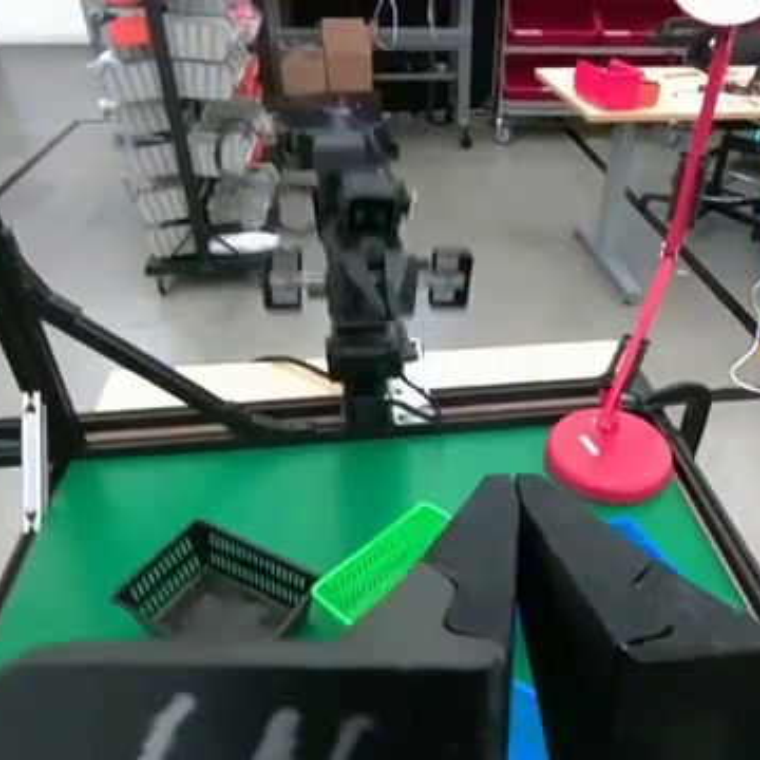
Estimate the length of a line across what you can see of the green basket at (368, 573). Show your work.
Physical span: about 16.1 cm
Opposite edges: (313, 621), (441, 512)
Span in pixels = sqrt((441 - 313)^2 + (621 - 512)^2) = 168 px
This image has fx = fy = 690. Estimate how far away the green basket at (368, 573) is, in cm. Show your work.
Distance = focal length * physical span / span in pixels = 690 * 16.1 / 168 = 66.1 cm
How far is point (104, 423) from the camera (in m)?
0.845
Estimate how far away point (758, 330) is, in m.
2.641
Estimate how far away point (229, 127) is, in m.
2.716
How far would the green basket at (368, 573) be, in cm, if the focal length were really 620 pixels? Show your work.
Distance = focal length * physical span / span in pixels = 620 * 16.1 / 168 = 59.4 cm
